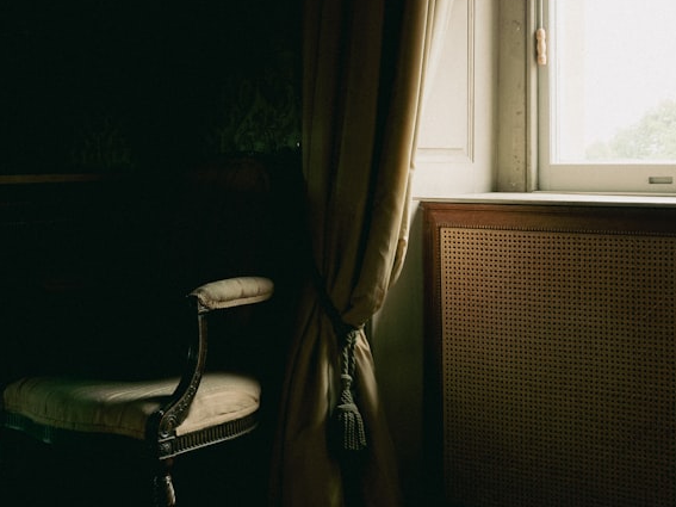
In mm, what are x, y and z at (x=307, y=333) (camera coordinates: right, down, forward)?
(-78, 203, 2650)

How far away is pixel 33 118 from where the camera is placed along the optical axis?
133 inches

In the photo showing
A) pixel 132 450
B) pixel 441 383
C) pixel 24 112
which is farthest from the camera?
pixel 24 112

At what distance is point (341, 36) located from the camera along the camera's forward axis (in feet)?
8.60

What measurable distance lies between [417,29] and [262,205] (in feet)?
1.92

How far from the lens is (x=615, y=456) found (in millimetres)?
2492

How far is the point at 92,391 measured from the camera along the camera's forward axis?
2.36 meters

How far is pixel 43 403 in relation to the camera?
94.7 inches

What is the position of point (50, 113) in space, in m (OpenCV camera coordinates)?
(-0.91, -0.44, 3.35)

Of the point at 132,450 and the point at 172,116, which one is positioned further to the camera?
the point at 172,116

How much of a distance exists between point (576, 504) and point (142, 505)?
1.22m

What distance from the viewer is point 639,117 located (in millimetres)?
2765

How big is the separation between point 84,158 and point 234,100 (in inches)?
24.0

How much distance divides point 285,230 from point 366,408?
1.67ft

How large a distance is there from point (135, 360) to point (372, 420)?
61cm

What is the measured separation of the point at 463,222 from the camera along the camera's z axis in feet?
8.88

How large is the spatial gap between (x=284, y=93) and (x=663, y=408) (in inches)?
50.2

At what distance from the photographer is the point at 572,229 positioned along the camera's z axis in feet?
8.26

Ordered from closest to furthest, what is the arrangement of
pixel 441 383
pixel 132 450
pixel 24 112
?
pixel 132 450
pixel 441 383
pixel 24 112

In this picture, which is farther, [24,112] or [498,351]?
[24,112]

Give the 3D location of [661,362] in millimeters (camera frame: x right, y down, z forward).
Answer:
(750, 252, 2411)

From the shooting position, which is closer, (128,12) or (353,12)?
(353,12)

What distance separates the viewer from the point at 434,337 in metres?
2.78
